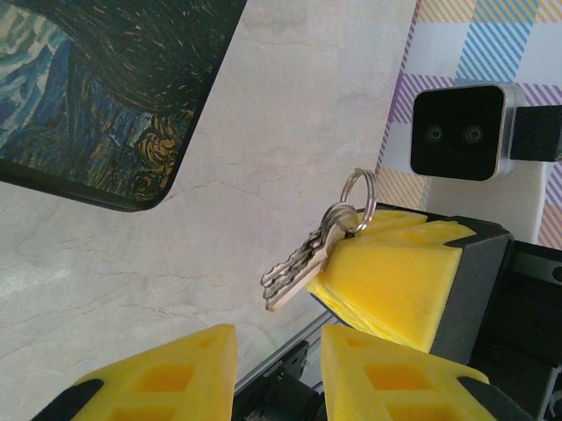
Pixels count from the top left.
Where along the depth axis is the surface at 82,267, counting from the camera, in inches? 7.9 inches.
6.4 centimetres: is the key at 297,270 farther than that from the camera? Yes.
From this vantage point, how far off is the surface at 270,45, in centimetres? 28.2 centimetres.
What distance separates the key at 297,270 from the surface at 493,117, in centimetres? 11.3 centimetres.
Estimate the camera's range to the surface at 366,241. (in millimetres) 106 millimetres.
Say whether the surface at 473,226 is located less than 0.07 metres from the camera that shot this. No.
